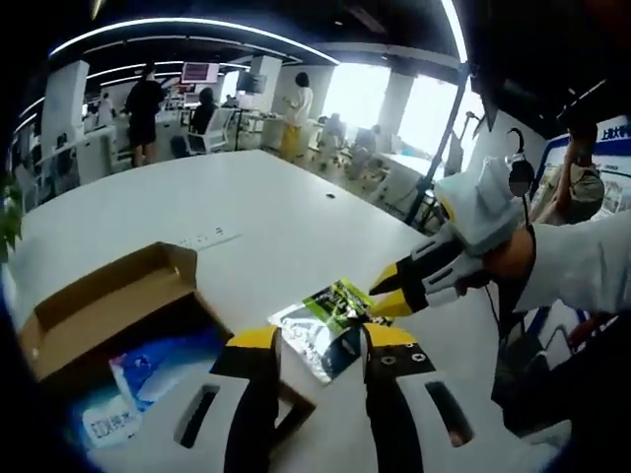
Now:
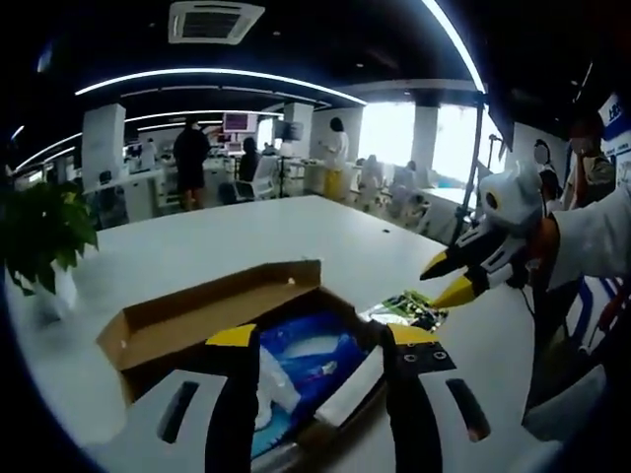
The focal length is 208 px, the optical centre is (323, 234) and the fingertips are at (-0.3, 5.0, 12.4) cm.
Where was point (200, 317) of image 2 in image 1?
[93, 314]
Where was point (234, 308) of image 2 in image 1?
[121, 303]
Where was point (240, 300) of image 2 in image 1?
[129, 291]
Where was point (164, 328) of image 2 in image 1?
[65, 329]
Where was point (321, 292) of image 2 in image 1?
[196, 299]
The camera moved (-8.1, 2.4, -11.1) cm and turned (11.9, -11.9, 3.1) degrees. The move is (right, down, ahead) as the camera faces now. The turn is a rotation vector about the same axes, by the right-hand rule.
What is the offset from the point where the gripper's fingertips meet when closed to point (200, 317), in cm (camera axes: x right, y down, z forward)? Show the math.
Same point in image 1: (93, 314)
Lens distortion: too large to triangulate
Depth by eye ≈ 25.0 cm
Right of the camera ≈ -18.0 cm
Down from the camera ≈ 12.2 cm
Offset = (right, down, depth) - fingertips = (-18.0, 12.2, 25.0) - (-0.3, 5.0, 12.4) = (-17.7, 7.2, 12.6) cm
Between the fingers? no
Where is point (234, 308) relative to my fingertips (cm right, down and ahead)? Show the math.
Same point in image 1: (121, 303)
Lens distortion: too large to triangulate
Depth by eye ≈ 26.9 cm
Right of the camera ≈ -12.9 cm
Down from the camera ≈ 10.8 cm
Offset = (right, down, depth) - fingertips = (-12.9, 10.8, 26.9) - (-0.3, 5.0, 12.4) = (-12.6, 5.8, 14.5) cm
Between the fingers? no
